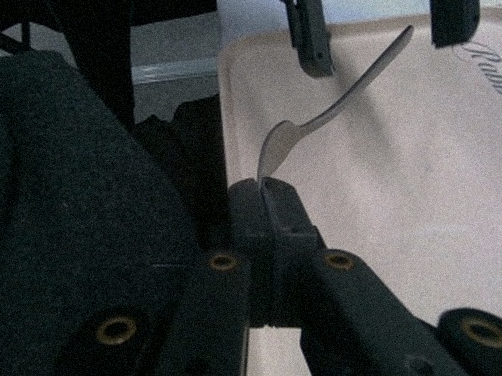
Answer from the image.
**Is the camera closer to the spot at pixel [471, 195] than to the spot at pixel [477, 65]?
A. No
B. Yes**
B

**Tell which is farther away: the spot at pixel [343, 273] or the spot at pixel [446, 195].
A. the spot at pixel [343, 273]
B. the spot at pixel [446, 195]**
B

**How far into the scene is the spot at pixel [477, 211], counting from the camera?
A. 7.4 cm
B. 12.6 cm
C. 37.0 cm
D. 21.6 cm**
D

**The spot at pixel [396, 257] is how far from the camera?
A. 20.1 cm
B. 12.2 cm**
A

